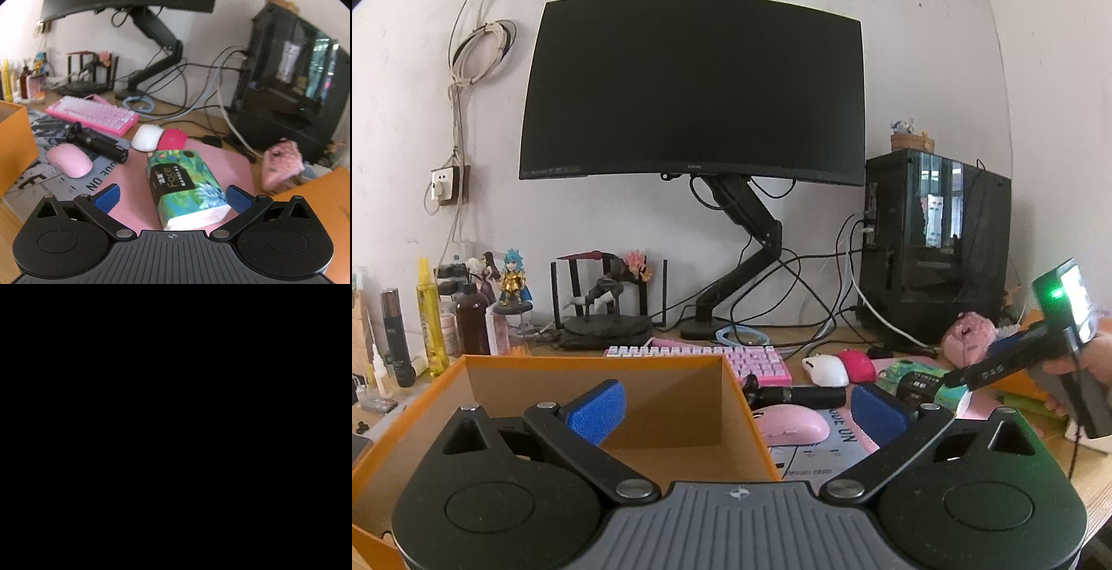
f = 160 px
Is the point at x=119, y=159 less than 0.65 m out from the lens?
(A) No (B) Yes
(B)
Give me the range from the camera to the point at x=245, y=75.
(A) 0.399 m (B) 0.712 m (C) 1.271 m
(A)
If you stretched a string from the point at x=250, y=94 straight to the green floral soft-wrapped tissue pack at pixel x=186, y=185, how long would it be?
(A) 0.140 m (B) 0.295 m
(B)
For this image, determine the depth of the green floral soft-wrapped tissue pack at pixel x=186, y=185.
(A) 0.220 m (B) 0.429 m
(A)
Tell me the distance from the camera to the point at x=76, y=72.
(A) 1.164 m (B) 2.189 m (C) 0.619 m (D) 4.118 m
(C)
How much more depth does the point at x=116, y=25 have than the point at x=101, y=116?
(A) 0.097 m (B) 0.055 m (C) 0.031 m (D) 0.173 m
(A)
how far apart the pink mat at pixel x=136, y=175 and the point at x=76, y=72
(A) 0.427 m (B) 0.988 m (C) 0.281 m (D) 0.650 m
(D)
